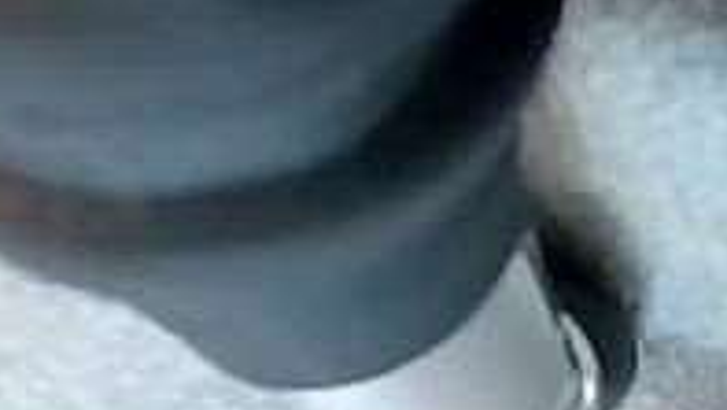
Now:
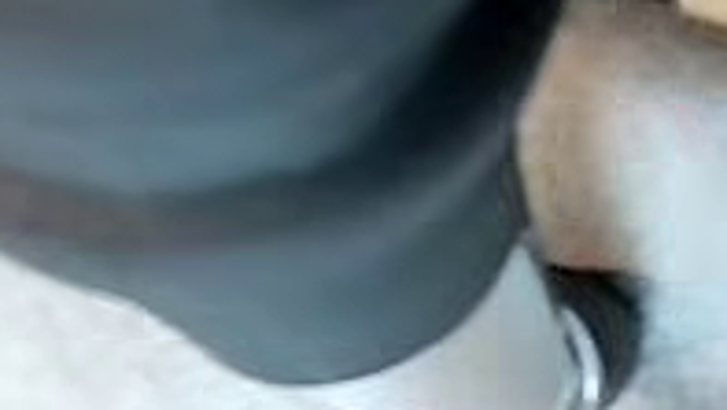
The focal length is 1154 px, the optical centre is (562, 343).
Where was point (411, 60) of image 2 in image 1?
on the gripper
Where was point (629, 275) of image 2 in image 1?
moved
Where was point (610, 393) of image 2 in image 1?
moved
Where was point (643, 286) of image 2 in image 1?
moved
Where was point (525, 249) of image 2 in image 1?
on the gripper
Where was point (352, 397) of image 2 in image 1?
on the gripper
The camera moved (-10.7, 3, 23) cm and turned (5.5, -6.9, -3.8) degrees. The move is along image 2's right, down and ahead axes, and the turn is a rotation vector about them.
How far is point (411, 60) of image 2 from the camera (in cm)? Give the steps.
Same point in image 1: it moves with the camera, so can't triangulate
Depth by eye ≈ 6.4 cm
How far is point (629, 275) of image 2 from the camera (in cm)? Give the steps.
Same point in image 1: it moved, so can't triangulate
Depth by eye ≈ 11.3 cm
